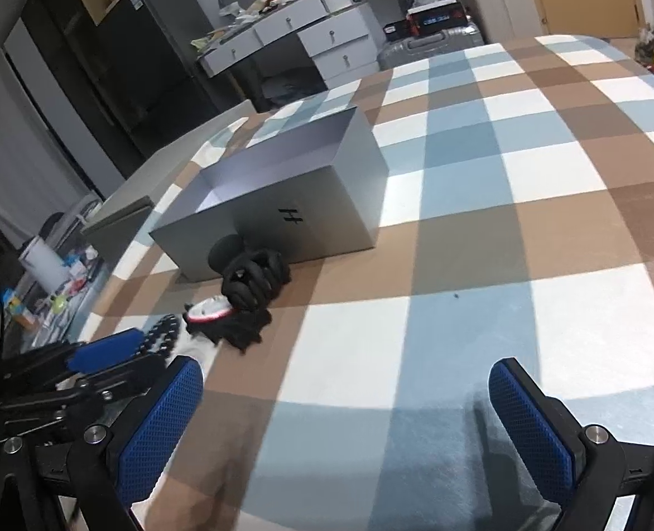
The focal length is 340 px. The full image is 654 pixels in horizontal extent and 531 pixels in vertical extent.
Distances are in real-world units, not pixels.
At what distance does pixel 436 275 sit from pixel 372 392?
71 millimetres

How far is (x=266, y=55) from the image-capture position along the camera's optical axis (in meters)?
1.919

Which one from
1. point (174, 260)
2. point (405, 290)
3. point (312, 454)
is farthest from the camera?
point (174, 260)

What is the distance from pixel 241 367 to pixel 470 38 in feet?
4.709

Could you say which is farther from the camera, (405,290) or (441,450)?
(405,290)

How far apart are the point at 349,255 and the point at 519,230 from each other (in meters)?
0.107

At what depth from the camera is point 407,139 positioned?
30.2cm

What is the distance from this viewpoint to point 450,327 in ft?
0.496

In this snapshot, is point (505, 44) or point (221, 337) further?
point (505, 44)

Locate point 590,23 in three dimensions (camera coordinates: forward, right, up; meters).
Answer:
(1.184, 1.531, 1.442)

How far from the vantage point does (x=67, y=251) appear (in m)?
1.327

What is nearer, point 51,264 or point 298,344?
point 298,344

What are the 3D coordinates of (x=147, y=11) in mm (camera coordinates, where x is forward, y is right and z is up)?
(1379, -1067, 1446)

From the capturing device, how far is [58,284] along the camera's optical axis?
3.151 ft

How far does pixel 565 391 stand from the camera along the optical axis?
10.3 cm

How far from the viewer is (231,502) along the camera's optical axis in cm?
13.4

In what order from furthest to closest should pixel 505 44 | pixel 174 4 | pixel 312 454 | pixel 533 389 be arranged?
pixel 174 4
pixel 505 44
pixel 312 454
pixel 533 389

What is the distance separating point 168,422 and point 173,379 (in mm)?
14

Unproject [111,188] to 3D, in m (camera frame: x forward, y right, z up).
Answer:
(2.632, -1.972, 0.682)

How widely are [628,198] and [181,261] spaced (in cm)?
33.2

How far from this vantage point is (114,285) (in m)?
0.397

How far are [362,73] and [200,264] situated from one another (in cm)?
162.4

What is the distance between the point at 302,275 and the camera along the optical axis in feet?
0.757
